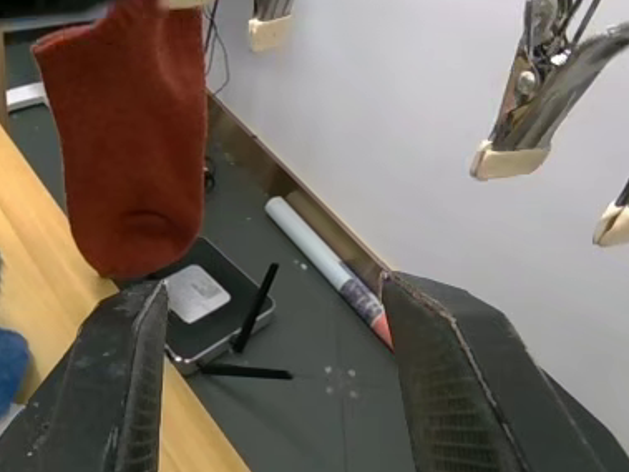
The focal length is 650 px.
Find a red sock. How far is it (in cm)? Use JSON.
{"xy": [120, 77], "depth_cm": 30.0}
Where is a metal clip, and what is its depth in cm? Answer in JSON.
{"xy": [556, 68], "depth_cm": 20.3}
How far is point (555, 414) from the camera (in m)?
0.064
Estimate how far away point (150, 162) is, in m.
0.343
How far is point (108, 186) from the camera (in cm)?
34.9
